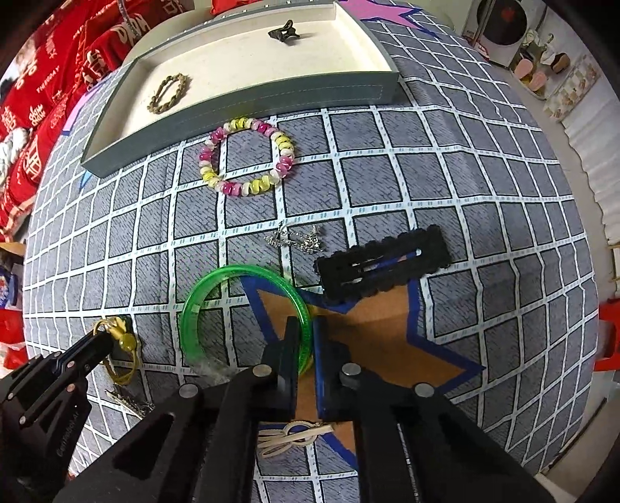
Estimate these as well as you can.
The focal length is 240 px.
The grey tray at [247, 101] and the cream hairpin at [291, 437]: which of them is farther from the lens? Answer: the grey tray
